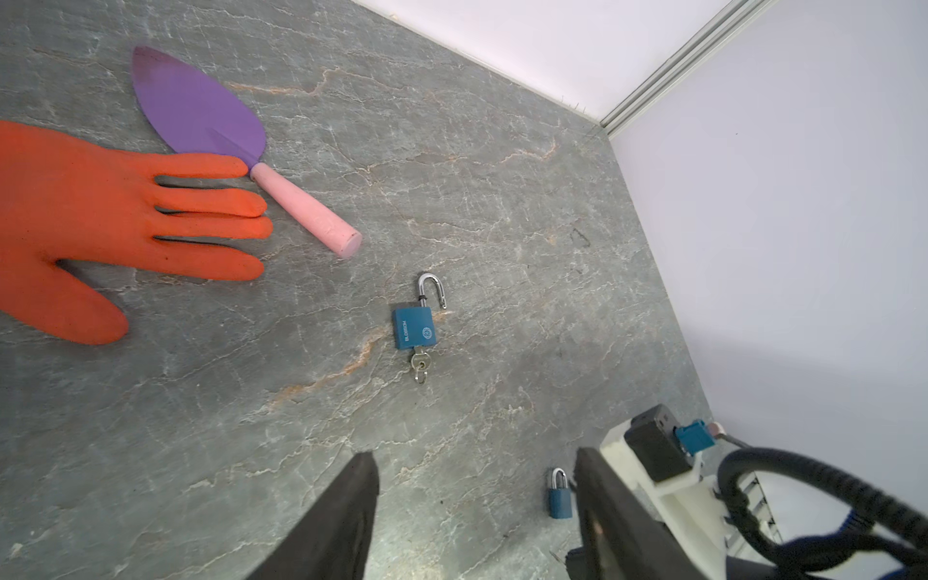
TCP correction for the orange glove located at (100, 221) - 226 mm left, 31 mm up
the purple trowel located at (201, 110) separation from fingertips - 336 mm
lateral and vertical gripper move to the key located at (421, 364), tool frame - 42 mm left, 108 mm down
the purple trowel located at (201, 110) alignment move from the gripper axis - 217 mm left, 88 mm up
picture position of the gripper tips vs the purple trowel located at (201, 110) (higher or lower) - lower
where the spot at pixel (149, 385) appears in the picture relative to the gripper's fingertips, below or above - above
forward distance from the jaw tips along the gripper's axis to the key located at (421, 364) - 178 mm
